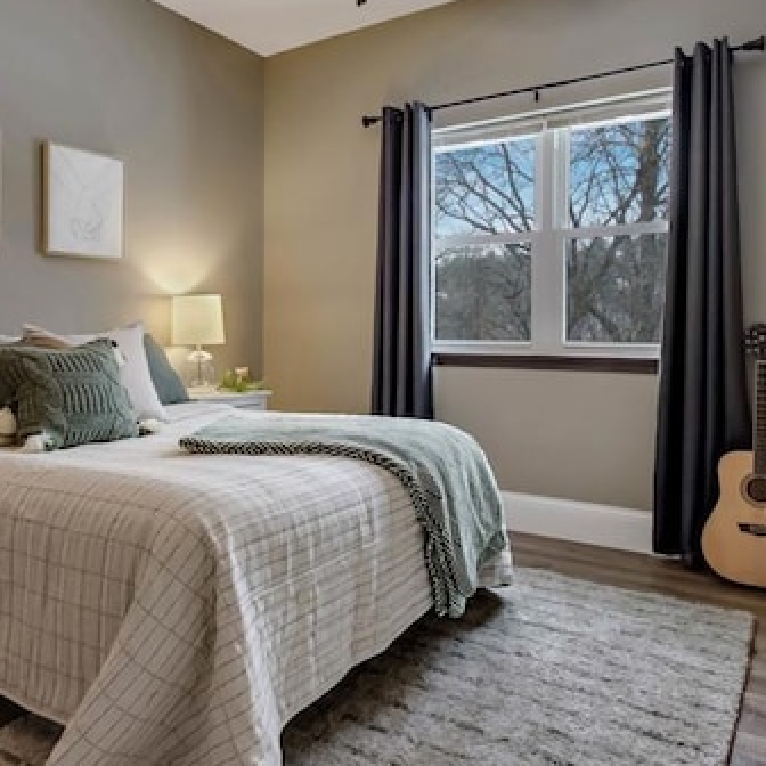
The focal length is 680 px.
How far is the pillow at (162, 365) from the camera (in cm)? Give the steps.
Opposite edges: (145, 333), (178, 404)
Physical span ≈ 35.6 cm
Span in the image = √((178 − 145)² + (404 − 333)²) = 78 px
Distance = focal length × physical span ÷ span in the image = 680 × 35.6 ÷ 78 = 310.4 cm
